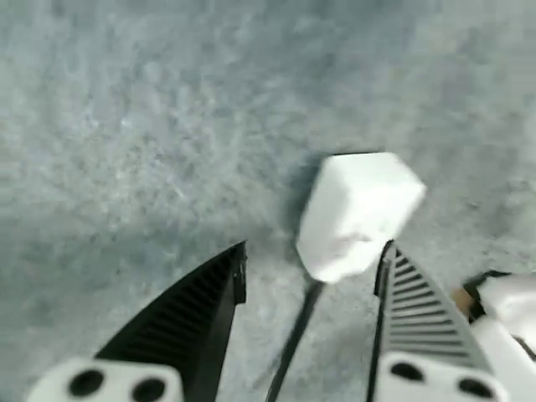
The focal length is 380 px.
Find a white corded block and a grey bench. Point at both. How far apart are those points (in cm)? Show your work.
White corded block: at (356, 210), depth ≈ 12.3 cm
Grey bench: at (126, 126), depth ≈ 12.1 cm
Offset across the image ≈ 7.8 cm
Depth offset = 12.3 − 12.1 = 0.2 cm
Total distance = √(offset across the image² + depth offset²) = √(7.8² + 0.2²) = 7.8 cm
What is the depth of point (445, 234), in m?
0.178
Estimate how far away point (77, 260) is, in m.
0.144
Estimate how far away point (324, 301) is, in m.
0.185
